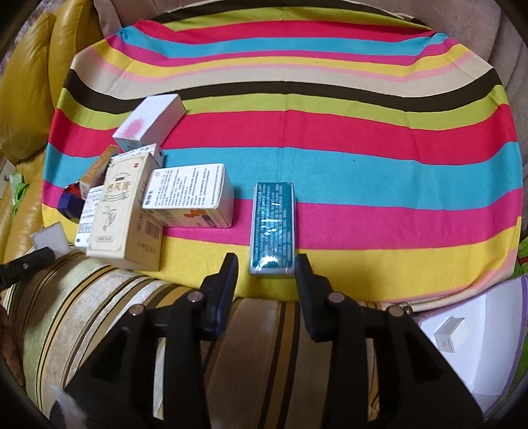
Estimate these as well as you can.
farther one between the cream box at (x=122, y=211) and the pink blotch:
the pink blotch
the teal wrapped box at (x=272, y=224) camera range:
0.138 meters
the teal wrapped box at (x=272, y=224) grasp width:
0.029 meters
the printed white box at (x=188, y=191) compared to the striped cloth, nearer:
the printed white box
